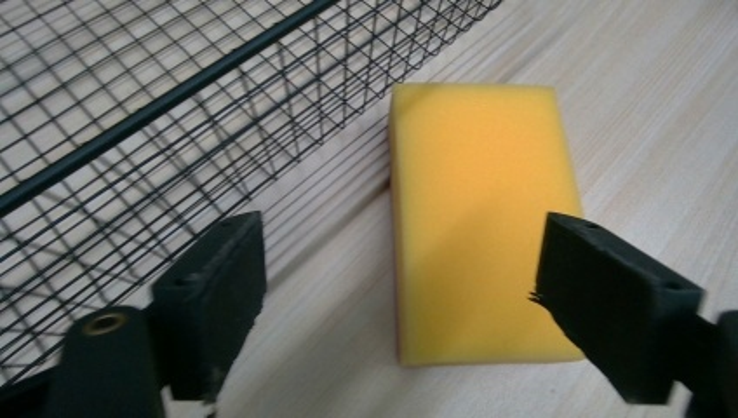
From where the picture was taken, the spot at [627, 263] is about 6.7 centimetres away.
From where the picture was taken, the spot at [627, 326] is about 6.6 centimetres away.
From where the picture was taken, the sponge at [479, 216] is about 13.9 centimetres away.
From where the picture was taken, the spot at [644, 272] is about 6.4 centimetres away.
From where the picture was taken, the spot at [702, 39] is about 22.1 centimetres away.
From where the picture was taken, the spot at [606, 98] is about 20.0 centimetres away.
